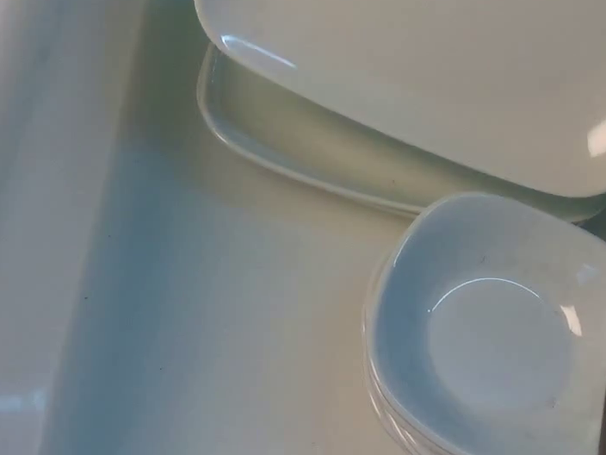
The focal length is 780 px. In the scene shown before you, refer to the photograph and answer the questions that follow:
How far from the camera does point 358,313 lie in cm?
40.6

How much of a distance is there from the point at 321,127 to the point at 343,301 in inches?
3.95

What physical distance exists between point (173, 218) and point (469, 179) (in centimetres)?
16.4

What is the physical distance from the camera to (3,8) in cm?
31.5

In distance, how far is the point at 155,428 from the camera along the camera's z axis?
37.5 cm

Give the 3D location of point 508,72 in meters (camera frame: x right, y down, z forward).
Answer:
(0.107, -0.081, 0.397)

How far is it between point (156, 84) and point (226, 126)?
0.069 meters

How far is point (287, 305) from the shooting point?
15.98 inches

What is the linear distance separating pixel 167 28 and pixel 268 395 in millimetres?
235

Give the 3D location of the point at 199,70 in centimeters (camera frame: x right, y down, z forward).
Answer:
(-6.1, -9.3, 46.9)

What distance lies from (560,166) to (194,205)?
198mm

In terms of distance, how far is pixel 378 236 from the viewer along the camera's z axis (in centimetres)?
42.7

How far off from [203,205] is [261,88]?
7.4 cm

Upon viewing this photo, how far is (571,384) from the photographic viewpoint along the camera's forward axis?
1.186 ft

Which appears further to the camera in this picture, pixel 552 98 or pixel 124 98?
pixel 124 98

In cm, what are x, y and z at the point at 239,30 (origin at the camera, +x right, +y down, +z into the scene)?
(-3.2, -10.0, 40.0)

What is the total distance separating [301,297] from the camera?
1.339 feet

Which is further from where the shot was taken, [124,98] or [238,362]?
[124,98]

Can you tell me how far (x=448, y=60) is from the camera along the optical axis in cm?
39.9

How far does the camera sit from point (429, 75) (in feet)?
1.324
